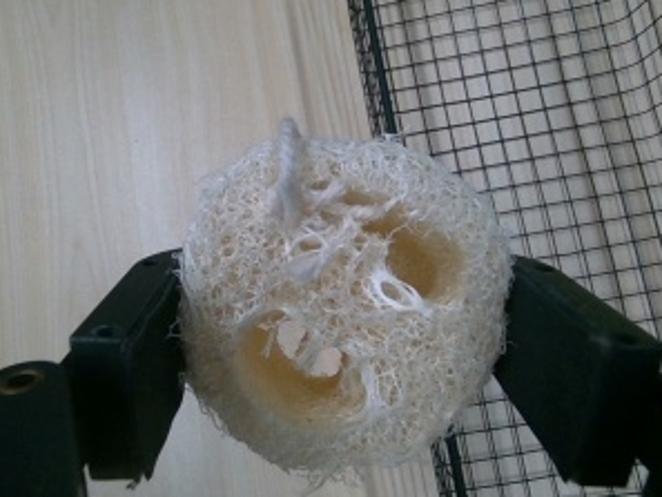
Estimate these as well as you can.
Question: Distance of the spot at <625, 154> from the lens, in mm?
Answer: 263

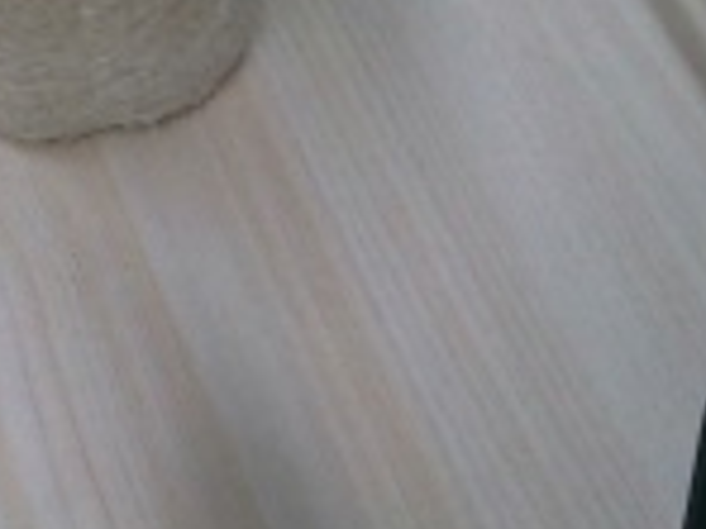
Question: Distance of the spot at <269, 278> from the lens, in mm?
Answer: 182

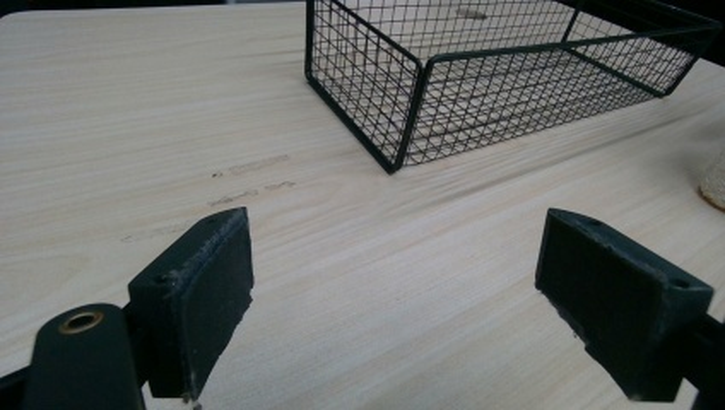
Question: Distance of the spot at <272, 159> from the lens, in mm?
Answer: 255

